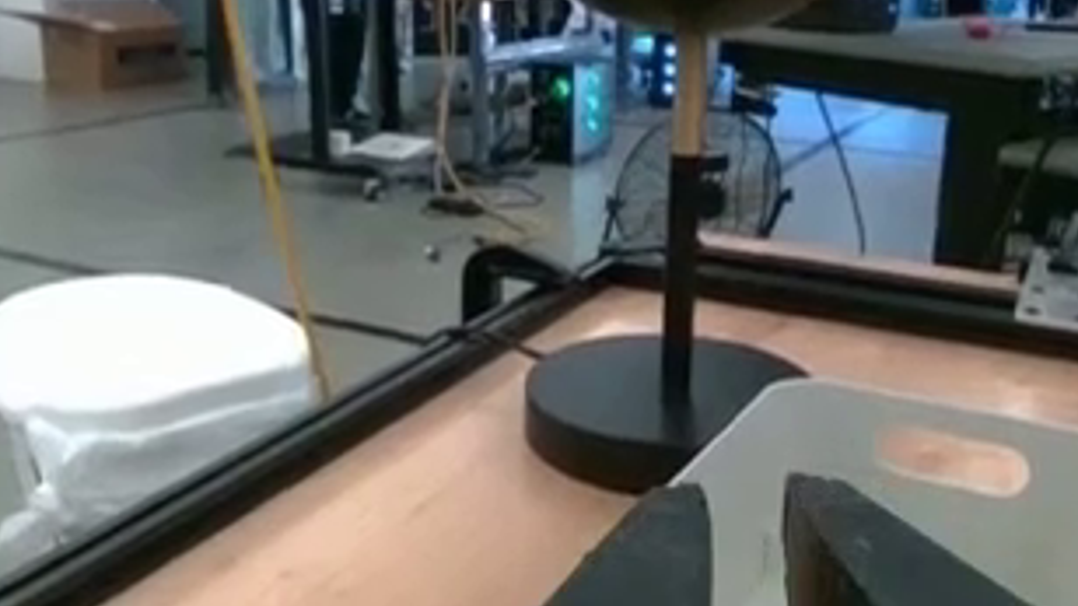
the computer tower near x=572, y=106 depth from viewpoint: 4.953 m
